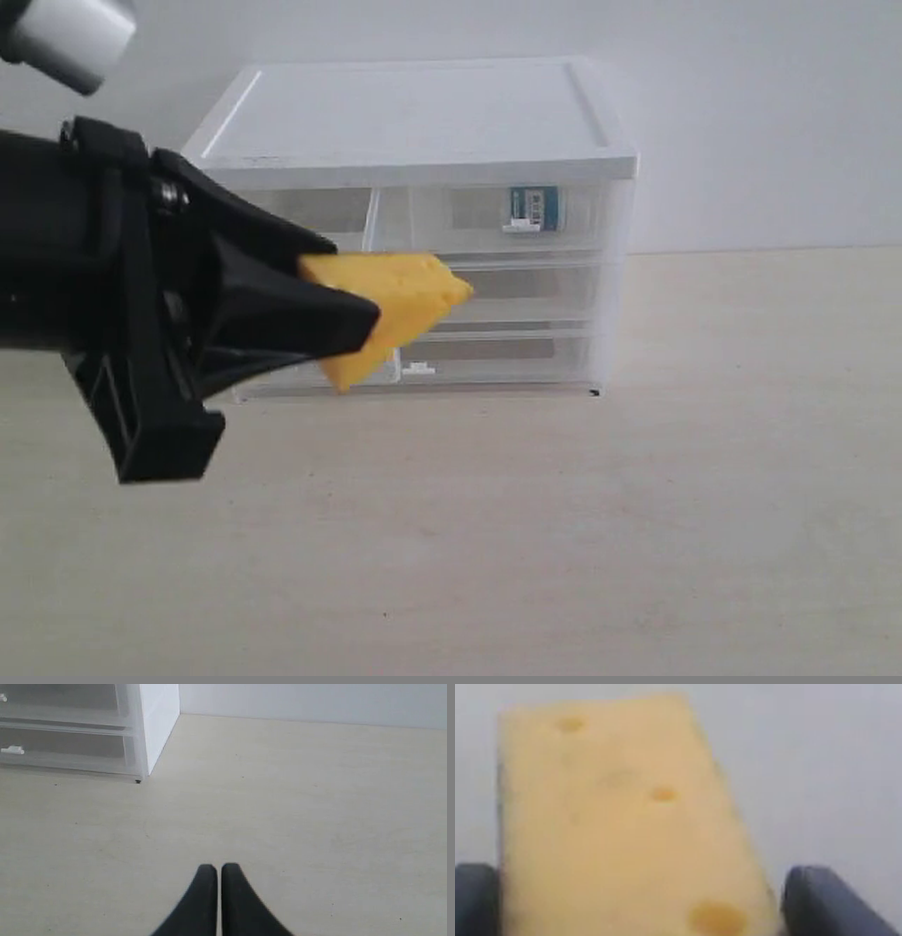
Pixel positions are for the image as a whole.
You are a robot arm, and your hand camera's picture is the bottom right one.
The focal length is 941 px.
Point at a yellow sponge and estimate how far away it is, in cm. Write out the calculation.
Position in the image: (634, 875)
Endpoints: (500, 927), (776, 904)
Size in the image = √((776 − 500)² + (927 − 904)²) = 277 px
Real size ≈ 3.2 cm
Distance = focal length × real size / size in the image = 941 × 3.2 / 277 = 10.9 cm
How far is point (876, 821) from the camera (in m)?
0.475
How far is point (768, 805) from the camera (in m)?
0.489
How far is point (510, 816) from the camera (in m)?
0.125
